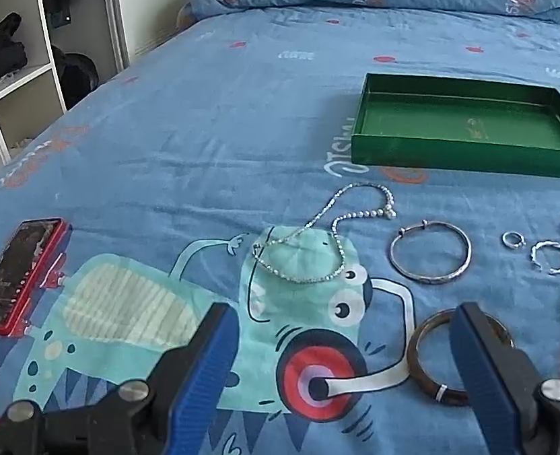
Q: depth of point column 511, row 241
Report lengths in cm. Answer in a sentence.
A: The distance between the lens and point column 511, row 241 is 31.8 cm.
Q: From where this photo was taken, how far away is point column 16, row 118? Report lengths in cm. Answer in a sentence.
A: From where the picture was taken, point column 16, row 118 is about 131.3 cm away.
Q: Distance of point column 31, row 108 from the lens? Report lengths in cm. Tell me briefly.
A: Point column 31, row 108 sits 126.4 cm from the camera.
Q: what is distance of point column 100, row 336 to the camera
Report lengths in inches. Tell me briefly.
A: Point column 100, row 336 sits 12.1 in from the camera.
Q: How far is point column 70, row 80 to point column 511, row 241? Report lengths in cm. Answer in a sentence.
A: In the real scene, point column 70, row 80 and point column 511, row 241 are separated by 156.9 cm, point to point.
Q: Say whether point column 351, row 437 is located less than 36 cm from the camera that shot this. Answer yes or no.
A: Yes
